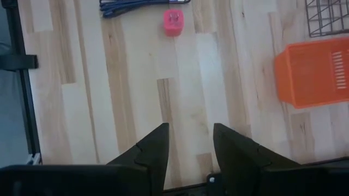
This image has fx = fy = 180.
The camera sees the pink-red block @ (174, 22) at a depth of 30.4 centimeters.
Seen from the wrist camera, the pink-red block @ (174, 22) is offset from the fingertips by 1.2 centimeters to the left.
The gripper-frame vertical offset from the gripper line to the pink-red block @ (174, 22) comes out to 7.4 centimeters up.
